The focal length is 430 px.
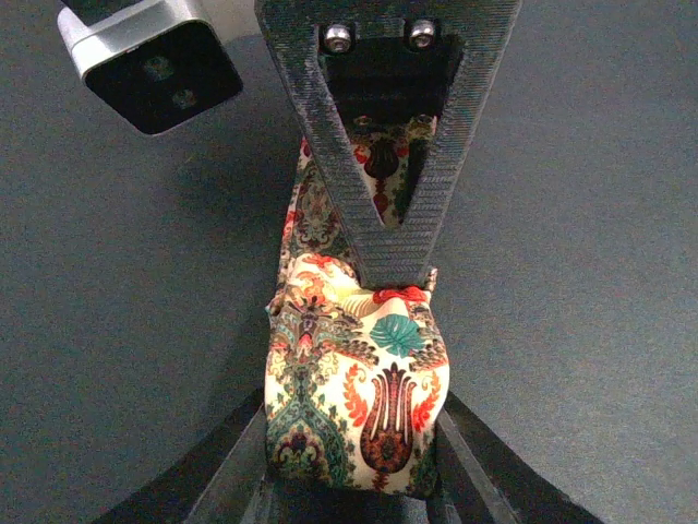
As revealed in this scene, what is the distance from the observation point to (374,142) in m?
0.140

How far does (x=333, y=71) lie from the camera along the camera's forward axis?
0.392ft

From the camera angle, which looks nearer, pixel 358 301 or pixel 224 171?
pixel 358 301

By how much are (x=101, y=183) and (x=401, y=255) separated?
12.3 cm

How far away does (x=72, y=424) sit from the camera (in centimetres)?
11.5

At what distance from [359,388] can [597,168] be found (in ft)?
0.444

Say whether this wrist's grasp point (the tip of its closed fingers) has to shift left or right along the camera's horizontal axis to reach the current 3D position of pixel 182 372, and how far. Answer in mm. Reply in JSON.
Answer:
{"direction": "left", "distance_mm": 49}

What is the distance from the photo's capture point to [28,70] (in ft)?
0.654

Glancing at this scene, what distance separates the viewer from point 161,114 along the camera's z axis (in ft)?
0.479

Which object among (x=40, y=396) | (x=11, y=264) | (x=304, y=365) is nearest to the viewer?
(x=304, y=365)

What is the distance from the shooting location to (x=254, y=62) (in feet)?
0.662

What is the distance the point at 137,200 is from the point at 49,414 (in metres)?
0.077

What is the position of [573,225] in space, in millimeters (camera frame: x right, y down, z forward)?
(78, -14, 148)

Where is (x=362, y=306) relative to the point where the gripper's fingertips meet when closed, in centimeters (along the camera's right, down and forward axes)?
(0.2, -2.3, 0.7)

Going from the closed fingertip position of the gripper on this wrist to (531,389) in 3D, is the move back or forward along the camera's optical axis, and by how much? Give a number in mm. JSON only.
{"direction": "forward", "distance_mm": 23}

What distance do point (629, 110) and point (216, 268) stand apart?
18.0 cm

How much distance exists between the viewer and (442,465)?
0.263ft

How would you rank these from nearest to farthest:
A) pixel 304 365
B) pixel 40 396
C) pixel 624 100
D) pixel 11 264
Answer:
pixel 304 365
pixel 40 396
pixel 11 264
pixel 624 100

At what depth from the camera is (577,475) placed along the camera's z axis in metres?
0.107

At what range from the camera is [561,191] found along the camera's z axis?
0.156 m

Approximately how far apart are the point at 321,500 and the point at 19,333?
0.104 m

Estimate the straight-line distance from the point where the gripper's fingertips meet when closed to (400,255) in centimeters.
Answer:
4.0

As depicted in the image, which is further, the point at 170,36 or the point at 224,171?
the point at 224,171

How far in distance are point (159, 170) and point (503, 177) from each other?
131 mm

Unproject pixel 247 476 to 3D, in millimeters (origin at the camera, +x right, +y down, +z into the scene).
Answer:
(-18, 37, 75)

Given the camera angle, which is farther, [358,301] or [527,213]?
[527,213]

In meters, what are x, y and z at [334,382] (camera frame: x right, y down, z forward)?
(-0.003, 0.024, 0.086)
